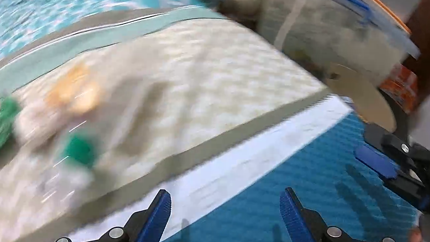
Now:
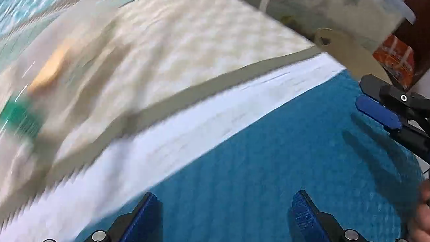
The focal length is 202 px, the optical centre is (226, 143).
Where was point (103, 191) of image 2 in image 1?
hidden
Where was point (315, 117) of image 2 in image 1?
[324, 160]
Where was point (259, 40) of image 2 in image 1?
[278, 83]
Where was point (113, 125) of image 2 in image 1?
[158, 165]
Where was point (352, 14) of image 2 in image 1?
[361, 50]
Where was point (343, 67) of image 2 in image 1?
[349, 109]
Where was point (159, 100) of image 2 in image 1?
[197, 144]
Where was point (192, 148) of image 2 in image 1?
[227, 189]
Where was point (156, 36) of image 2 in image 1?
[187, 77]
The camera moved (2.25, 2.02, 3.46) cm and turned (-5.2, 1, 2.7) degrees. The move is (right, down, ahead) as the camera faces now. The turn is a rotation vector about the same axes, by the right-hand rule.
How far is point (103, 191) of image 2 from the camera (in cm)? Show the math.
Match in image 1: hidden, so can't triangulate
Depth ≈ 10.7 cm
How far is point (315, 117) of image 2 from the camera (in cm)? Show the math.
Match in image 1: (324, 160)
Lens distortion: too large to triangulate
Depth ≈ 17.8 cm
